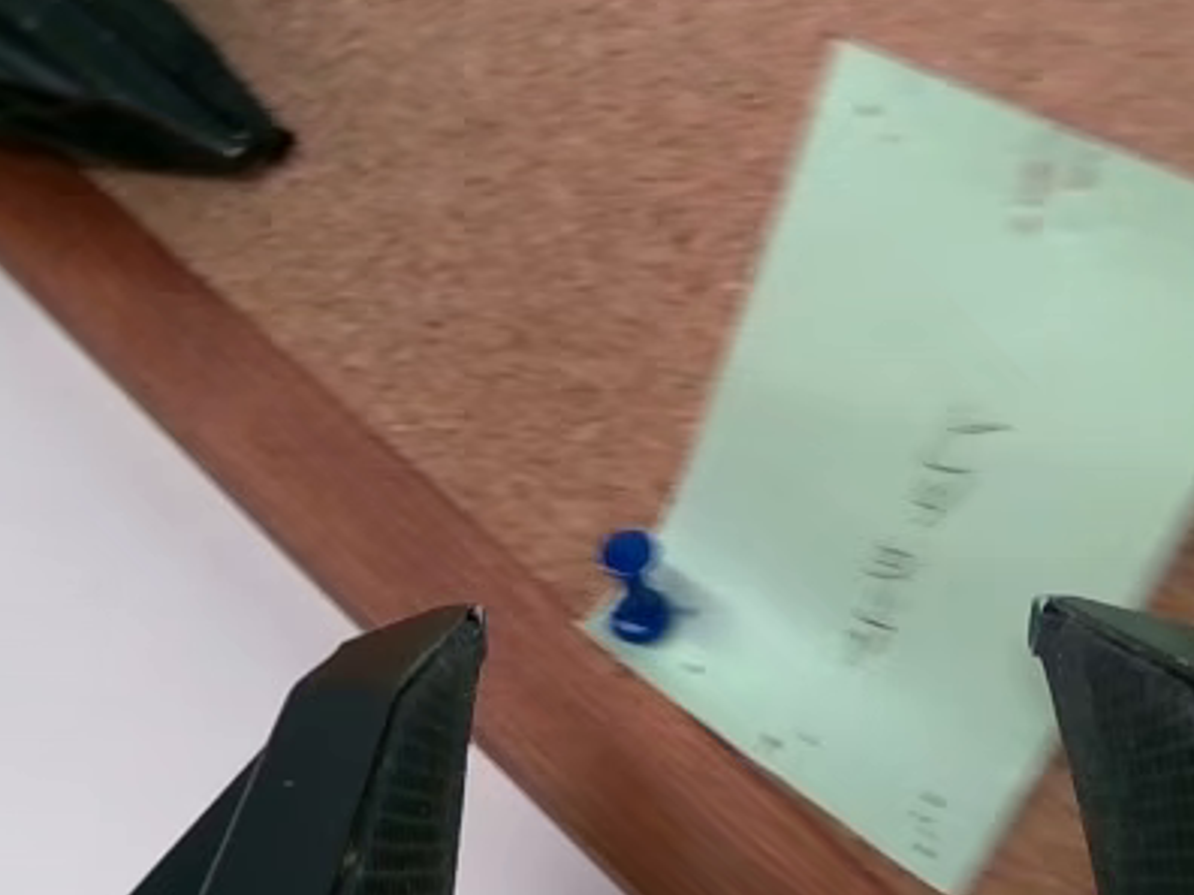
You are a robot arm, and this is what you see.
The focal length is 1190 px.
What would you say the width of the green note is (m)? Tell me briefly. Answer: It measures about 0.055 metres.
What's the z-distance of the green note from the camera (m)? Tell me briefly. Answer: That's 0.128 metres.
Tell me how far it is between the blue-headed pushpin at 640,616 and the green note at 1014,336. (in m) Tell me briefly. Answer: They're about 0.052 metres apart.
